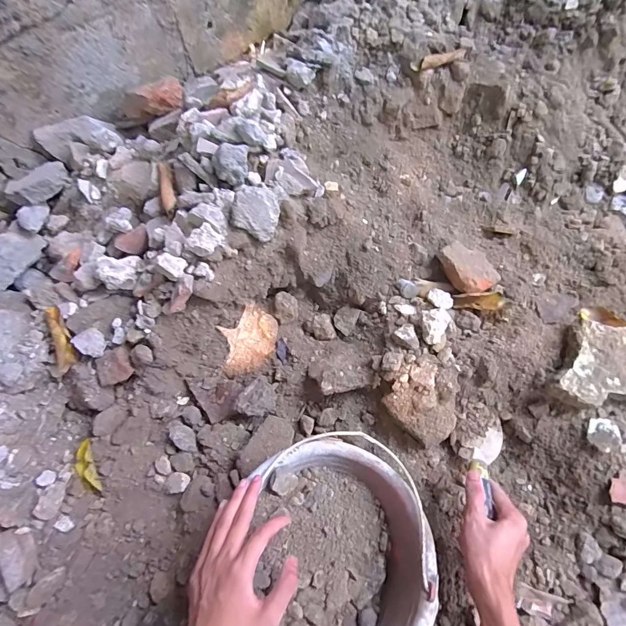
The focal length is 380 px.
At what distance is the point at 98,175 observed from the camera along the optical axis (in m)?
0.680

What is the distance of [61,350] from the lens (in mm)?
578

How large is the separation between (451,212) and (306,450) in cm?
48.9

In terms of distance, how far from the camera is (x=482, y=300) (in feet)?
2.046

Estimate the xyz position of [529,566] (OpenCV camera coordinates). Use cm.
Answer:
(28.1, 32.7, 48.7)

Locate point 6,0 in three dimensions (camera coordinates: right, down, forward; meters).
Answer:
(-0.429, -0.438, 0.550)

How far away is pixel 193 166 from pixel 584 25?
758mm

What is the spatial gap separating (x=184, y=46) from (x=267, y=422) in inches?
28.65

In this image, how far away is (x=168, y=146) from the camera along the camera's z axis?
64.2 cm

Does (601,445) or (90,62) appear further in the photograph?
(90,62)

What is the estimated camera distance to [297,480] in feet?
1.638

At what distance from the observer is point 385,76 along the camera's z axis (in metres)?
0.648

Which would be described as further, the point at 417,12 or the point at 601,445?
the point at 417,12

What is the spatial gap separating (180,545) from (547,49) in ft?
3.424

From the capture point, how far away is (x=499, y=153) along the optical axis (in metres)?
0.682

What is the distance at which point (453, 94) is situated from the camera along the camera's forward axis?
662 mm

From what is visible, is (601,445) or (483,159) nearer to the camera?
(601,445)

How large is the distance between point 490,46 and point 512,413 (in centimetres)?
66.3

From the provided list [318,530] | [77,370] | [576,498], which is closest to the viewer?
[318,530]

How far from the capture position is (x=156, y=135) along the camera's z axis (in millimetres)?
662

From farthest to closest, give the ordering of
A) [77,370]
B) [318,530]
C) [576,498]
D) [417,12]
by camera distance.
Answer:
[417,12] > [77,370] > [576,498] > [318,530]

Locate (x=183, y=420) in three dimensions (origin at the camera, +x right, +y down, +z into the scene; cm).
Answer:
(-21.3, 17.9, 64.3)

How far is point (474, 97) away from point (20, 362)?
85.2cm
